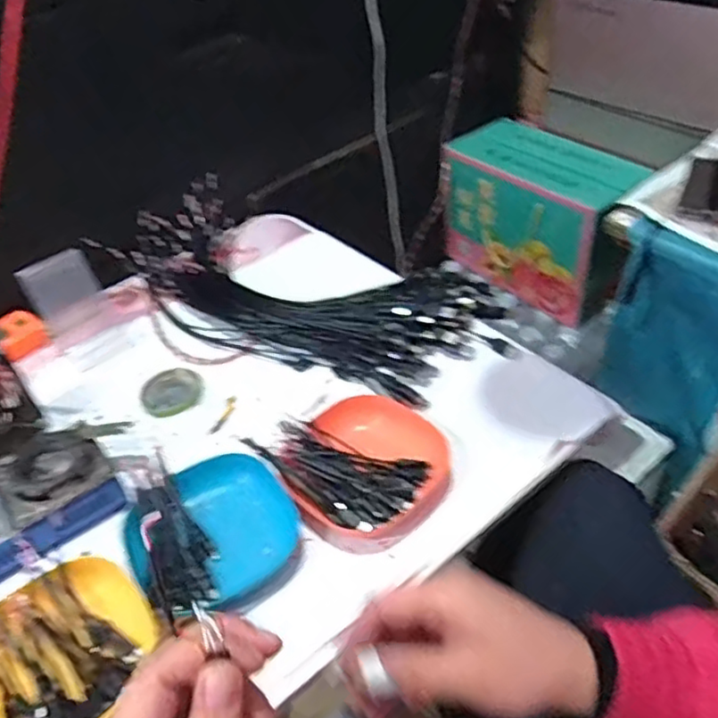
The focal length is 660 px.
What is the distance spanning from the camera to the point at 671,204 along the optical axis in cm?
83.2

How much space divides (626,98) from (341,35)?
1.711ft

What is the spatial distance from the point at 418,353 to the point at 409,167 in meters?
0.537

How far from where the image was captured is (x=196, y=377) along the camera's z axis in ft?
2.413

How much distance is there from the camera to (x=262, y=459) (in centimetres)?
60.1

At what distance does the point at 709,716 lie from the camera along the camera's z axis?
1.104 ft

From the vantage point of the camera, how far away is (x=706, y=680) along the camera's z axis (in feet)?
1.119

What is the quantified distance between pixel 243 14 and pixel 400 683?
87.7cm

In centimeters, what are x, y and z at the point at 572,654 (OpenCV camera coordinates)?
(11.0, 15.3, 34.4)

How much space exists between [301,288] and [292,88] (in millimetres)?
310

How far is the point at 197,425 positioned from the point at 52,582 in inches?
8.19

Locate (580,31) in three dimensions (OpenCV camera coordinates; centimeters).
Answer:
(36.4, -53.9, 109.7)

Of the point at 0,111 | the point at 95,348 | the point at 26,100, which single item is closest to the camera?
the point at 0,111

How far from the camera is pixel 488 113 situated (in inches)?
47.41

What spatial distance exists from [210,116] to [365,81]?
0.239 metres

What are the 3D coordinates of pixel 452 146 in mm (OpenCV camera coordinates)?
(165, -375, 1175)

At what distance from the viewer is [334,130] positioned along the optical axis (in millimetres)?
1029

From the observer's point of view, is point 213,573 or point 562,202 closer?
point 213,573

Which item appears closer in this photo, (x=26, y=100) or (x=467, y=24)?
(x=26, y=100)

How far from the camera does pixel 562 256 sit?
3.596ft

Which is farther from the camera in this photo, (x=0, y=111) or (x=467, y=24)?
(x=467, y=24)

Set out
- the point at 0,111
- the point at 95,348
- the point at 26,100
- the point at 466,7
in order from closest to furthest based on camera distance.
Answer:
the point at 0,111, the point at 95,348, the point at 26,100, the point at 466,7

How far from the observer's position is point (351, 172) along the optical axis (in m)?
1.084
